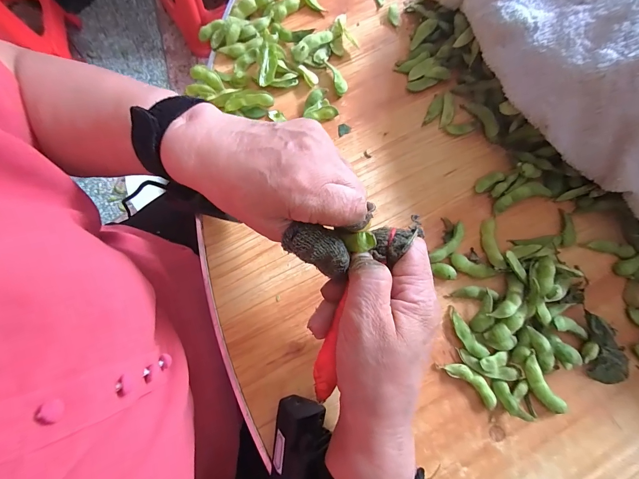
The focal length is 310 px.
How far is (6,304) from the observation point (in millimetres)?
142

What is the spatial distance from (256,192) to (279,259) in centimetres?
11.2

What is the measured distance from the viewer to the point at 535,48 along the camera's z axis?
0.24 metres

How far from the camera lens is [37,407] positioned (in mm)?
146

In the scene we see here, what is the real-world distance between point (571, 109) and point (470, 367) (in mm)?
221

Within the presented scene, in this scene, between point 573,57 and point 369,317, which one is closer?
point 369,317

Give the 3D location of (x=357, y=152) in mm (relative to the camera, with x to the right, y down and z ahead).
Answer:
(38, -87, 308)

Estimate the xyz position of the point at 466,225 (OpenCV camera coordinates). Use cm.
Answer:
(14.0, -1.4, 29.2)

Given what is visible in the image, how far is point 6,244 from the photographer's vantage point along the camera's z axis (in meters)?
0.16

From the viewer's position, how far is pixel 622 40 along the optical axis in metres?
0.21

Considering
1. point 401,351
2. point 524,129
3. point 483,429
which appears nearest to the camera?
point 401,351

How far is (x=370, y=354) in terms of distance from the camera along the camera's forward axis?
0.544 ft

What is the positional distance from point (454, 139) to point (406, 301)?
0.21 meters

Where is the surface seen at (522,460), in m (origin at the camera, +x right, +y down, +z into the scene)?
(0.166, 0.180, 0.250)

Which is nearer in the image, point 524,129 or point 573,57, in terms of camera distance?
point 573,57

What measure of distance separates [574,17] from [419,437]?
34.9 centimetres

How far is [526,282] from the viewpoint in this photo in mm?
267

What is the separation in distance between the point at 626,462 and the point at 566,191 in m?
0.23

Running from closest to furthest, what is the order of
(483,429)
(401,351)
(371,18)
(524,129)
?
(401,351) < (483,429) < (524,129) < (371,18)

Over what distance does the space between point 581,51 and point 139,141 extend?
32.0 centimetres

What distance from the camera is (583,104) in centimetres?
23.2

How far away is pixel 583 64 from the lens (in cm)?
22.4

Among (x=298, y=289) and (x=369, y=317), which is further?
(x=298, y=289)
